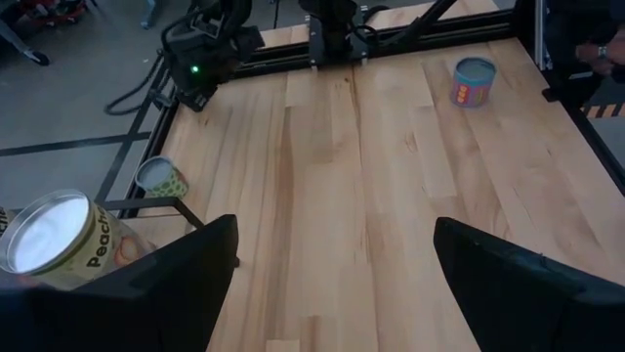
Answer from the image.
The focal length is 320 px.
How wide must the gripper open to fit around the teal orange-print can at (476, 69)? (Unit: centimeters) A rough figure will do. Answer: Around 6 cm, I'd say.
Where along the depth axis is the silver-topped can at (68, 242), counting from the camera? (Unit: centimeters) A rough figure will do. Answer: Close to 22 cm.
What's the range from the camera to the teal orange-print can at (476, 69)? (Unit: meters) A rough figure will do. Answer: Estimated at 0.52 m.
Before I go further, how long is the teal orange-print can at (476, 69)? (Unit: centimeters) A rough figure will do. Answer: Roughly 8 cm at its longest.
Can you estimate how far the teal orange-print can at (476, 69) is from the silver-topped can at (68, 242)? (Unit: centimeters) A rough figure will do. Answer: approx 58 cm
